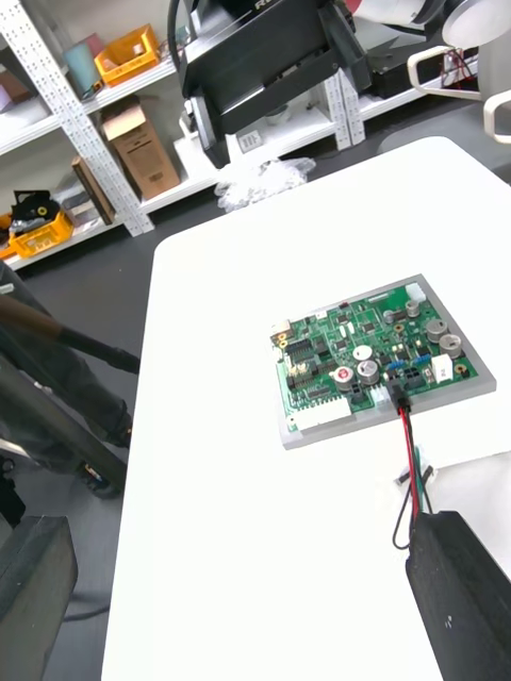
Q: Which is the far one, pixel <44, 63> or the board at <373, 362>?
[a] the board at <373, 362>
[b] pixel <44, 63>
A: [b] pixel <44, 63>
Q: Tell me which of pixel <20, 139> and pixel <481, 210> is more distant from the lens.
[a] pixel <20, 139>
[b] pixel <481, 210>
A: [a] pixel <20, 139>
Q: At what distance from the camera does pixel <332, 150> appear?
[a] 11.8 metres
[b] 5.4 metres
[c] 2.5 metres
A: [c] 2.5 metres
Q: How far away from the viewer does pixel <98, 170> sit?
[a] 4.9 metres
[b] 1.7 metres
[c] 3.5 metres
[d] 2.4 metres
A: [d] 2.4 metres
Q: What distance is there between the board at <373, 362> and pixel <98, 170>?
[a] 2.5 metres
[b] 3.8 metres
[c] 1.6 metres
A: [a] 2.5 metres
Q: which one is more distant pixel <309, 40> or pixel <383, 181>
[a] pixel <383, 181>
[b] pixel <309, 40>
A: [a] pixel <383, 181>
